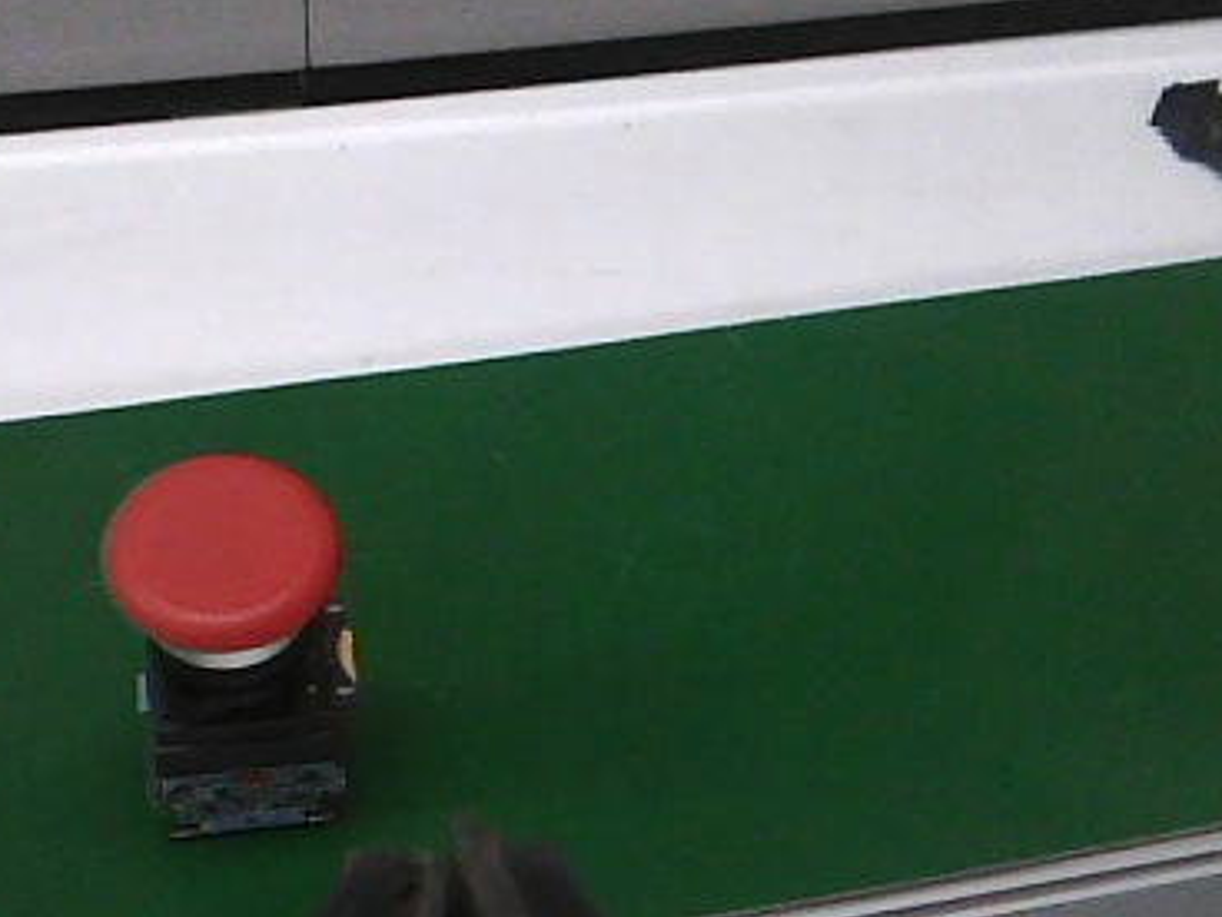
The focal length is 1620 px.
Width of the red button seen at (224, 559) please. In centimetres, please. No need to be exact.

4

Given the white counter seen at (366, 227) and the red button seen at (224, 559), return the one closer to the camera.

red button

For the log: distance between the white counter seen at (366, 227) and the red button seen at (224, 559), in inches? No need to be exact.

11

